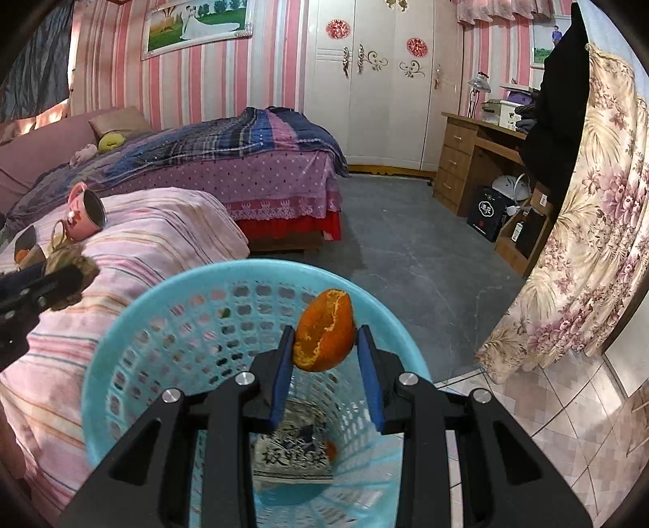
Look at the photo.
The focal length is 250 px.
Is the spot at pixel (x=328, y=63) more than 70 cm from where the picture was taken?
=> yep
